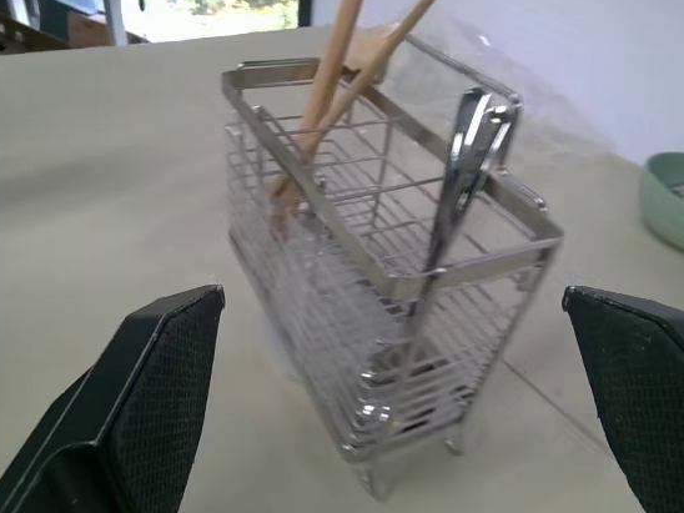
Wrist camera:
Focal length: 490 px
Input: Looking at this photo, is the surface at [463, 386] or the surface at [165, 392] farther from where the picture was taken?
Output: The surface at [463, 386].
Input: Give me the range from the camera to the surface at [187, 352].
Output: Around 8.0 cm.
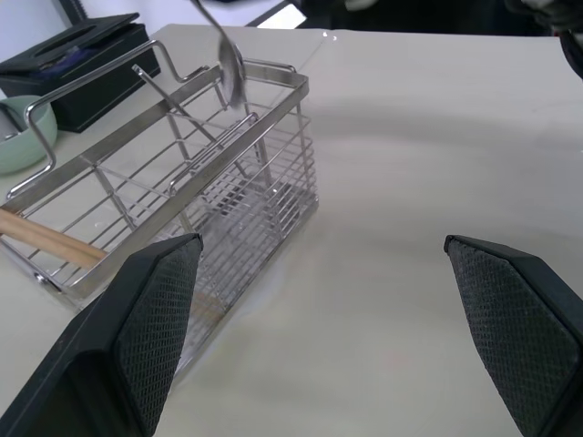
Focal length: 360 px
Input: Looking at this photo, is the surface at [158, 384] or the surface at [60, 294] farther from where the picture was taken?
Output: The surface at [60, 294].
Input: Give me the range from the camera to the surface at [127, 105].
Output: Around 57.0 cm.
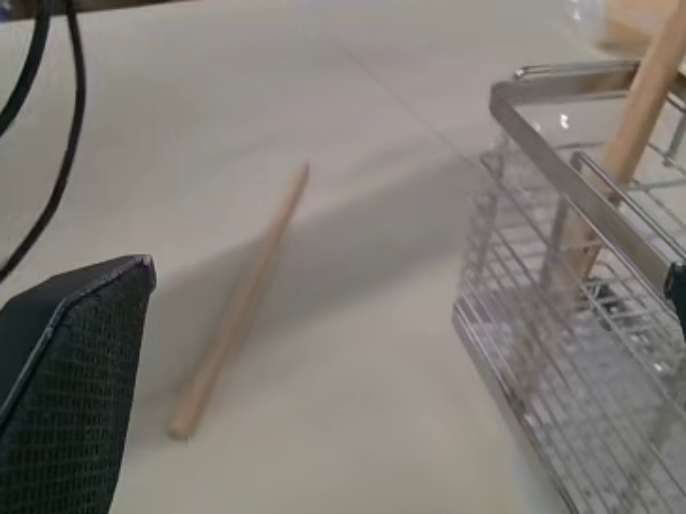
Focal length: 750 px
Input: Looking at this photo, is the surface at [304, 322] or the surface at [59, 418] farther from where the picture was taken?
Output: The surface at [304, 322].
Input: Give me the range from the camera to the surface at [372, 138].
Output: Around 54.4 cm.
